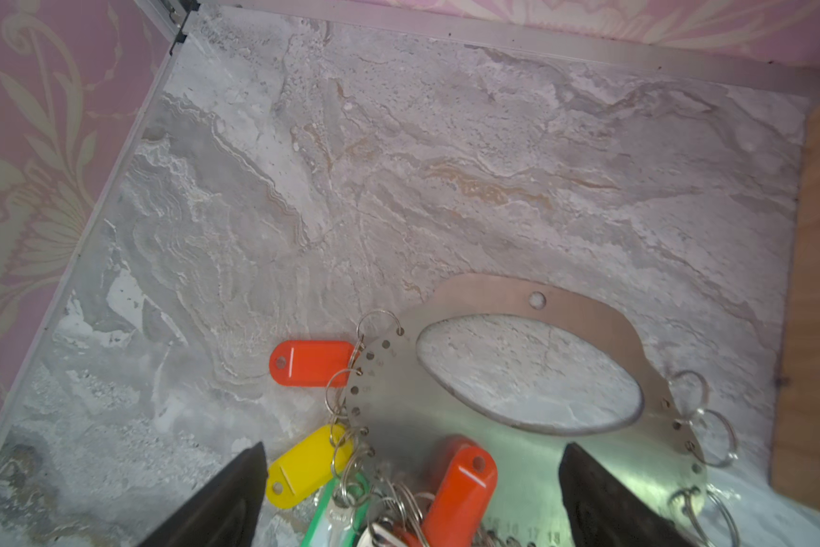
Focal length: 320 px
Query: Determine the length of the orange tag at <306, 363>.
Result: About 4.2 cm
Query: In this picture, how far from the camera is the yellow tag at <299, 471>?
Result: About 16.0 cm
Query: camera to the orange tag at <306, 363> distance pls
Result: About 16.9 cm
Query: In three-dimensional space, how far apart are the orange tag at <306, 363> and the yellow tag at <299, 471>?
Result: About 4.9 cm
